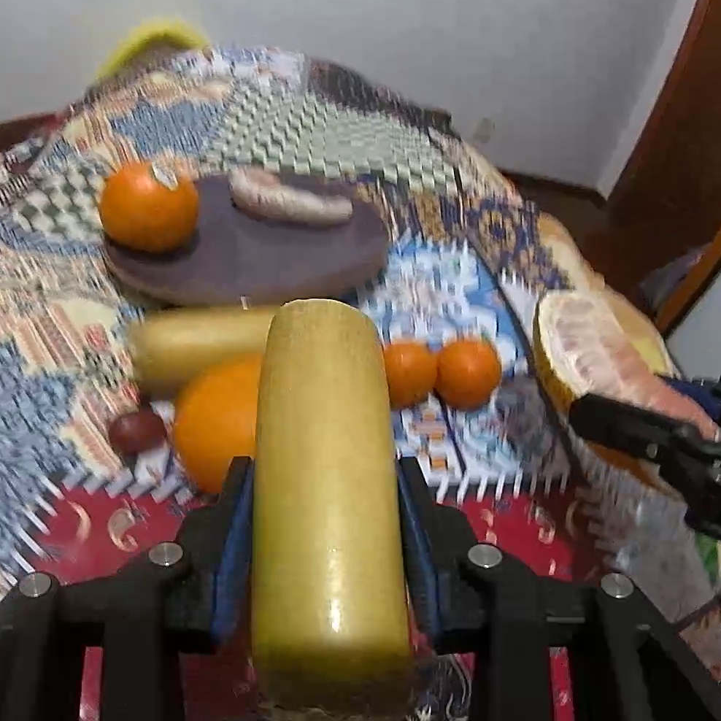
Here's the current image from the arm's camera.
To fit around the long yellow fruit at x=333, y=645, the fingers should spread 3.3 cm.
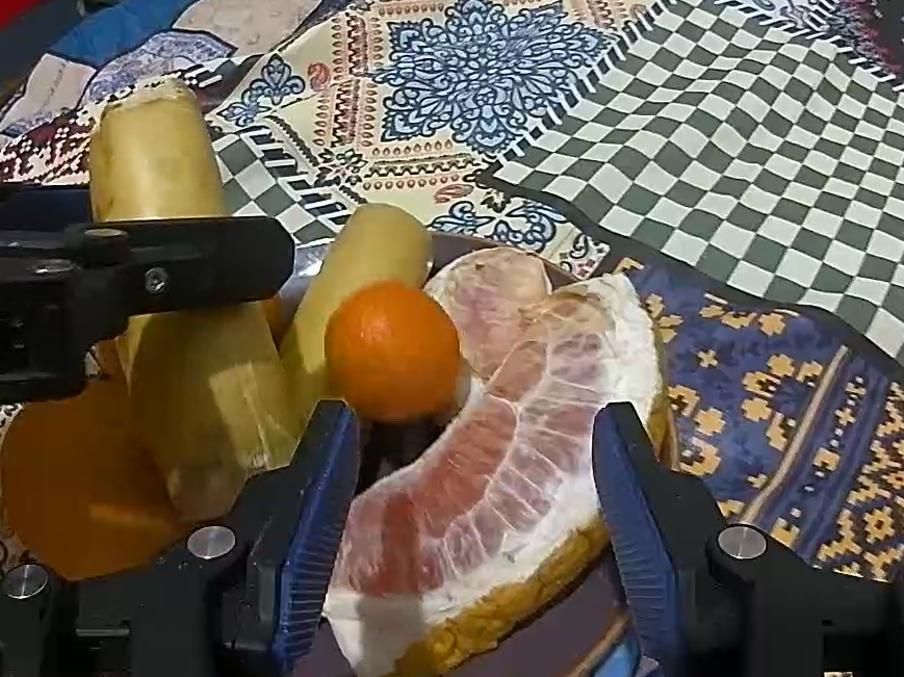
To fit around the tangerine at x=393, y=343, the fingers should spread 3.5 cm.
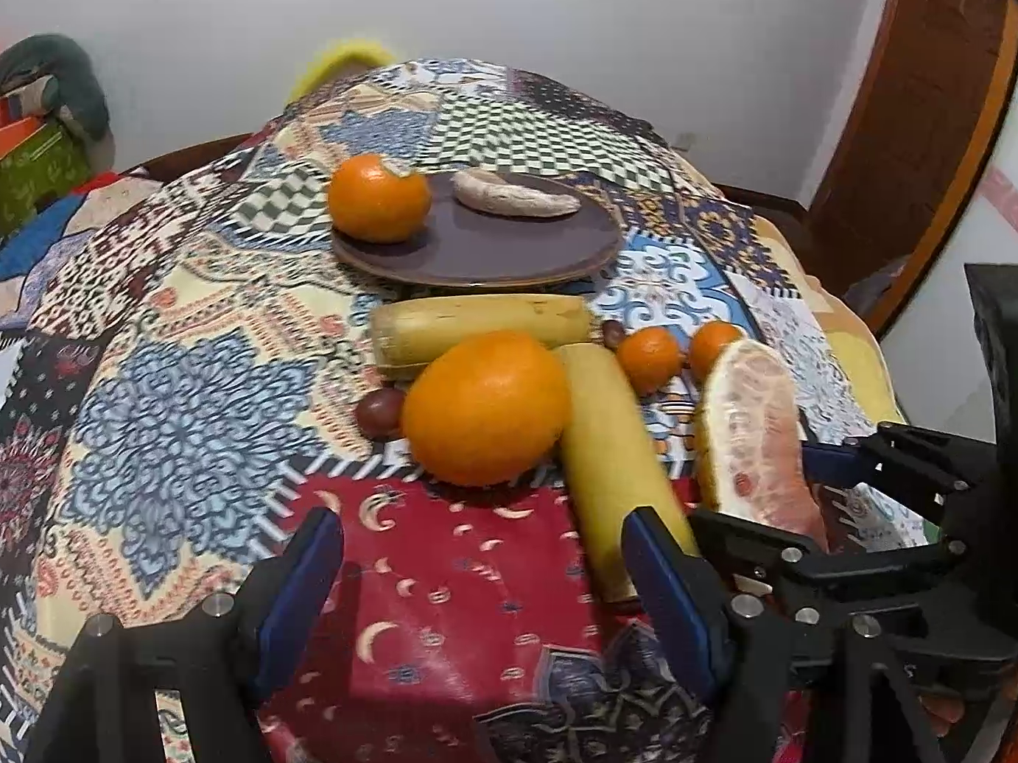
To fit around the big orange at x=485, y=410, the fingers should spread 6.1 cm.
